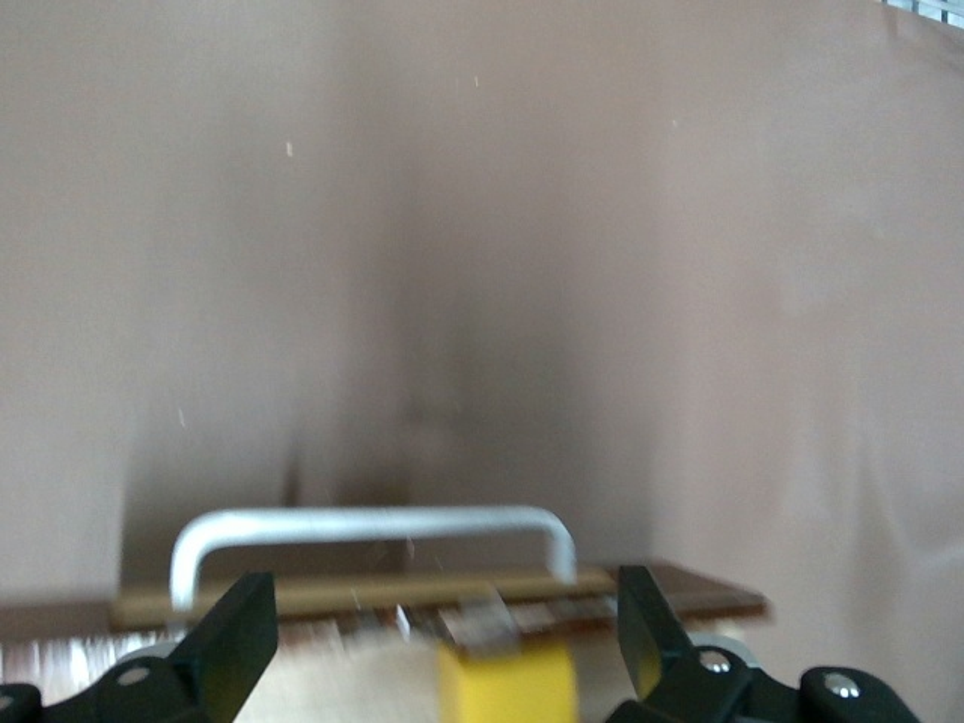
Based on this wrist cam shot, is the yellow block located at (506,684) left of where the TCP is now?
No
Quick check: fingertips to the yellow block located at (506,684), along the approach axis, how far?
7.1 centimeters more.
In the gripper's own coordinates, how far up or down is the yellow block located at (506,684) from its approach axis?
The gripper should go 7.6 centimeters down.
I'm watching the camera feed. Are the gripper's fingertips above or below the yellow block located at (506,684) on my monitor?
In the picture, the gripper's fingertips are above the yellow block located at (506,684).
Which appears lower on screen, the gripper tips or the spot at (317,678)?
In the image, the spot at (317,678) appears lower than the gripper tips.
